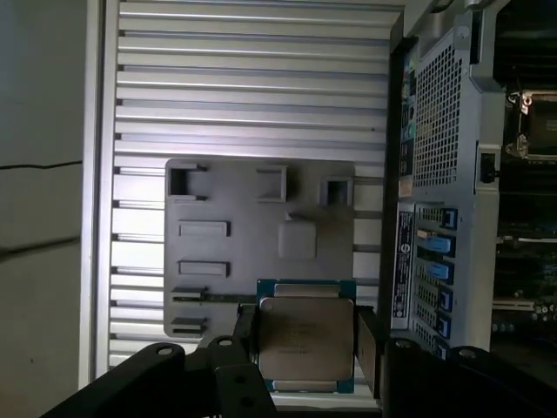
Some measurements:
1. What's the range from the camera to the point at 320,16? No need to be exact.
around 39 cm
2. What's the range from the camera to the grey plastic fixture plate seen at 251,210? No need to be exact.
around 40 cm
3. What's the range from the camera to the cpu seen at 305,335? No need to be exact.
around 16 cm
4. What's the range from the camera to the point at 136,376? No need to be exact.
around 9 cm
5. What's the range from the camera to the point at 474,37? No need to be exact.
around 24 cm
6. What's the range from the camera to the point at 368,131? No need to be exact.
around 40 cm
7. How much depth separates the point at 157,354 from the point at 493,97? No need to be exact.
around 13 cm
